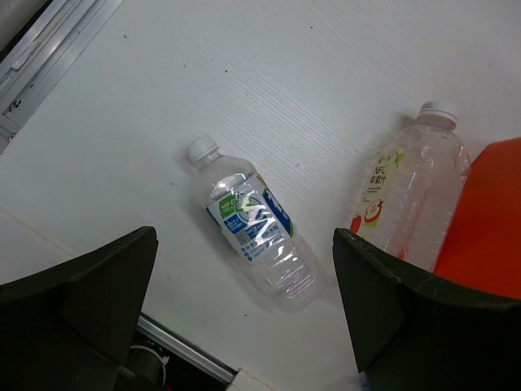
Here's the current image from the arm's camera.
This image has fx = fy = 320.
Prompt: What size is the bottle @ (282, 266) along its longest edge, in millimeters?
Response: It measures roughly 192 mm.

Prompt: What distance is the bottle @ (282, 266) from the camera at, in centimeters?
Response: Close to 30.9 cm.

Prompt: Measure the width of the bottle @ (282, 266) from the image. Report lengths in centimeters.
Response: Something like 6.0 cm.

